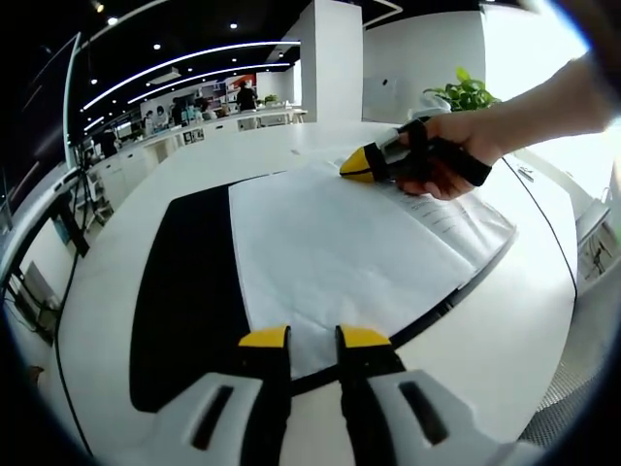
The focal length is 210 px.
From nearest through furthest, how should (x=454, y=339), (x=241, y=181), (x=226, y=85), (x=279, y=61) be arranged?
(x=454, y=339) < (x=241, y=181) < (x=226, y=85) < (x=279, y=61)

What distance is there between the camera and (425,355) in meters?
0.10

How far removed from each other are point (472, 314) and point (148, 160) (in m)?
2.74

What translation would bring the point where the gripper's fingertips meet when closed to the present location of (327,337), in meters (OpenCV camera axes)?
(0.005, 0.007, 0.002)

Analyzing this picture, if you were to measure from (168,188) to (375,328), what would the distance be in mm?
436

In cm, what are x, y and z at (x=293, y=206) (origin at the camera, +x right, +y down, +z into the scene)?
(-2.4, -3.2, 24.4)

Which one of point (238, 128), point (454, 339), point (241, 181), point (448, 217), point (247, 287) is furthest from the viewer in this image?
point (238, 128)

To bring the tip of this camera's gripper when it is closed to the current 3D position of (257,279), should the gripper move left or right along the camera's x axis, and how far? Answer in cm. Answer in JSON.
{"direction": "left", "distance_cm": 4.8}

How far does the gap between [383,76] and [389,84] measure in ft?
0.73

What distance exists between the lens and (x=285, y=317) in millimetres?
129

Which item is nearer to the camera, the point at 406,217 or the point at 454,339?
the point at 454,339

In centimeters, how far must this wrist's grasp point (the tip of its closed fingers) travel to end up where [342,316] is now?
2.1

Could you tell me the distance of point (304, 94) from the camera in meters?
2.55

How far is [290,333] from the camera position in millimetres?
117

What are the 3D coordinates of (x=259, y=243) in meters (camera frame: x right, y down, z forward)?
(-0.052, 0.010, 0.193)

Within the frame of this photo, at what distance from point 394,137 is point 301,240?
0.17m

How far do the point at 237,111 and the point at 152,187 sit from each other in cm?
437.4

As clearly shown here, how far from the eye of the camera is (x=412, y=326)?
119 mm

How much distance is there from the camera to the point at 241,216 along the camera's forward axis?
9.24 inches

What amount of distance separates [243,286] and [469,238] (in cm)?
22.9

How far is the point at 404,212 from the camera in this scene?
0.710 feet

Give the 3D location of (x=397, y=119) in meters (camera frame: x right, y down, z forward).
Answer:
(1.318, -1.779, 2.672)

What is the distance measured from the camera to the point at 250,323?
12.5 centimetres

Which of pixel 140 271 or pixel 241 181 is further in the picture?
pixel 241 181

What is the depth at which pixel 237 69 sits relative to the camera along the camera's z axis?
4517mm

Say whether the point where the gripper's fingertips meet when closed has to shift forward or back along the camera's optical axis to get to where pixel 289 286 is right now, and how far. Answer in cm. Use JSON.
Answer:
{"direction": "forward", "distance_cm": 3.5}

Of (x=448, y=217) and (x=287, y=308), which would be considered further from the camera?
(x=448, y=217)
